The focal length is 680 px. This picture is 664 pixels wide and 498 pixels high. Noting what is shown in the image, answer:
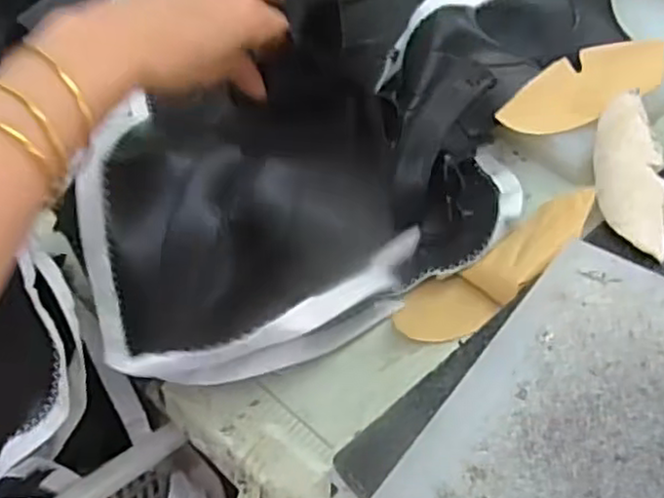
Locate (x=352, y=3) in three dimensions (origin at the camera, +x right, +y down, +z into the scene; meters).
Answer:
(0.019, -0.223, 0.632)

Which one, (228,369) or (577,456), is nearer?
(577,456)

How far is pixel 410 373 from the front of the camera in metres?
0.410

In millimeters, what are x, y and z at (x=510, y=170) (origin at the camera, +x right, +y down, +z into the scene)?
(132, -58, 500)

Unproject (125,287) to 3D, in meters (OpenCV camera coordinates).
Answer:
(-0.130, 0.024, 0.434)

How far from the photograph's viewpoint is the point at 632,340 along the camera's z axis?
0.347m

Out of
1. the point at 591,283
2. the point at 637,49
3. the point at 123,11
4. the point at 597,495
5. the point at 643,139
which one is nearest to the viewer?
the point at 597,495

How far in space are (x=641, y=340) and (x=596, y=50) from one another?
255mm

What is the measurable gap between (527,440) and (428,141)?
0.671 feet

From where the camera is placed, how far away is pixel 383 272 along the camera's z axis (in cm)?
40.8

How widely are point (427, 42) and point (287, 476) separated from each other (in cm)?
34.5

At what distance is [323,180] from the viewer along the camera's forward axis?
0.453 metres

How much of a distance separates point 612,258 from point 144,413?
0.329m

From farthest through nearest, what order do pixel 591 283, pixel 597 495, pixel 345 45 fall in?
pixel 345 45, pixel 591 283, pixel 597 495

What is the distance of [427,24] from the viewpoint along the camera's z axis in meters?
0.546

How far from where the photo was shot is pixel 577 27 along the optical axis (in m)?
0.541

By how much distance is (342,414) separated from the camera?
1.317ft

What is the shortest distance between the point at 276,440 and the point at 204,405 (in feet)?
0.188

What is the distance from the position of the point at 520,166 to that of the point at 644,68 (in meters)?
0.114

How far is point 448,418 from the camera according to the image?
1.099 feet

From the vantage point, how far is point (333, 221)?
17.48 inches

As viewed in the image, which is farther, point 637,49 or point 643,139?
point 637,49

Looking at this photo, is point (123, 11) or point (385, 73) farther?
point (385, 73)
